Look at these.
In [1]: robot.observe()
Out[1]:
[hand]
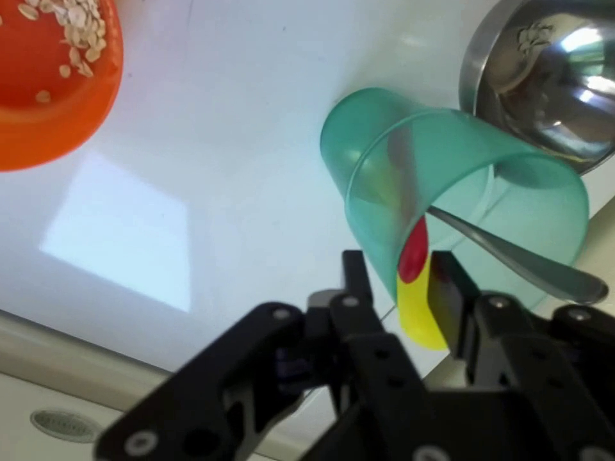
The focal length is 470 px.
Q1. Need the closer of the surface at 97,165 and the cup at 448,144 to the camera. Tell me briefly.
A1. The cup at 448,144.

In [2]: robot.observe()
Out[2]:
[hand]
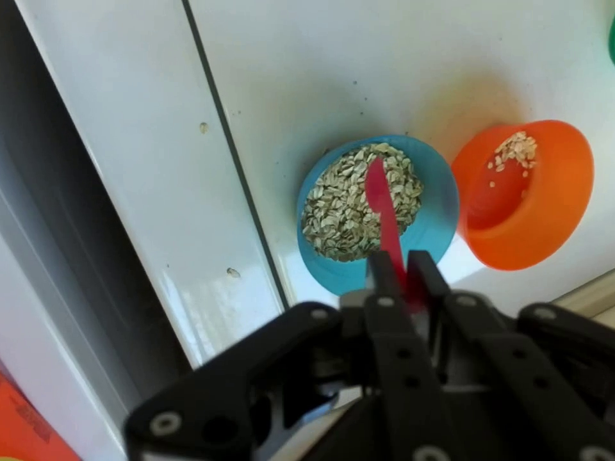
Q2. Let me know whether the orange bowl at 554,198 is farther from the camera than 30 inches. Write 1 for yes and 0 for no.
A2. 0

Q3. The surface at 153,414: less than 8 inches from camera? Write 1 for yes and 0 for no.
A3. 1

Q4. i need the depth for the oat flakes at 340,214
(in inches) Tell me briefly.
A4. 13.3 inches from the camera.

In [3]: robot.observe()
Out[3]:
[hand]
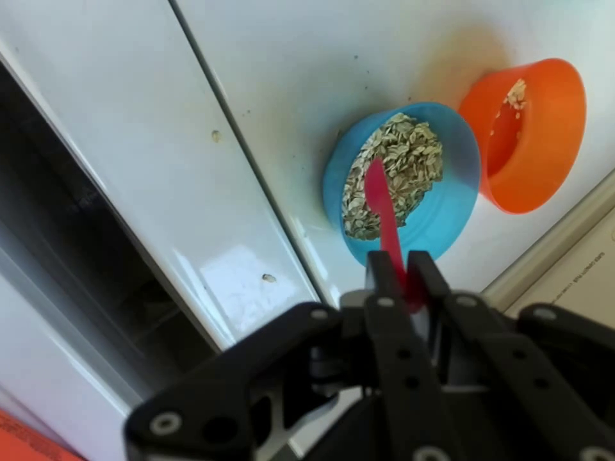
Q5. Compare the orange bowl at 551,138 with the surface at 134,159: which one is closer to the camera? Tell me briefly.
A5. That's the surface at 134,159.

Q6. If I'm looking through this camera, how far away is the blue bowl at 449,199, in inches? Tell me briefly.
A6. The camera is 13.9 inches from the blue bowl at 449,199.

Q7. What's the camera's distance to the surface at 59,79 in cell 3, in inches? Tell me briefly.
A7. I'd say 9.0 inches.

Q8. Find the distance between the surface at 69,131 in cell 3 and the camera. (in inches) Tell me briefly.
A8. Somewhere near 9.4 inches.

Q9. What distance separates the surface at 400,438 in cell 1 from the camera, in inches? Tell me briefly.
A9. Looks like 2.8 inches.

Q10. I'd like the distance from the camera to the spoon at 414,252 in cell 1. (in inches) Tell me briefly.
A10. Somewhere near 6.9 inches.

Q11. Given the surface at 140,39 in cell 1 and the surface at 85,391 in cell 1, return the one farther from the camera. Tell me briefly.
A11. That's the surface at 85,391 in cell 1.

